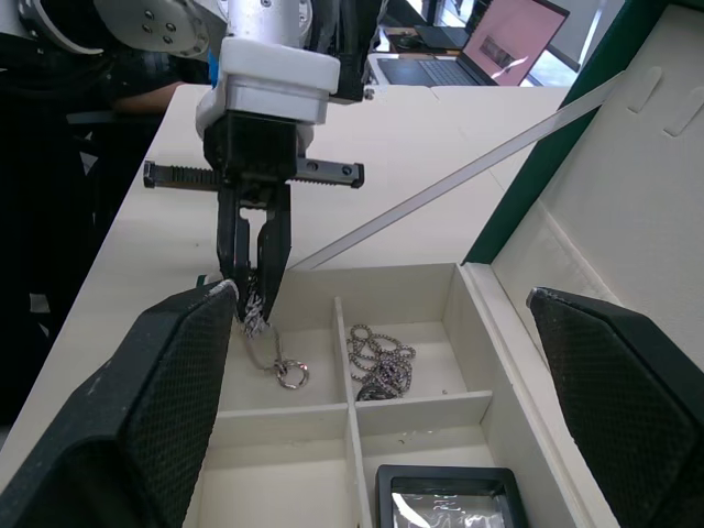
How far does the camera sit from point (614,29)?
Point (614,29) appears at a camera distance of 8.7 inches.
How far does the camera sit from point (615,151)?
Point (615,151) appears at a camera distance of 8.7 inches.
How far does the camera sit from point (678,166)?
Point (678,166) appears at a camera distance of 7.4 inches.
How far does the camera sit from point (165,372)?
Point (165,372) appears at a camera distance of 2.5 inches.
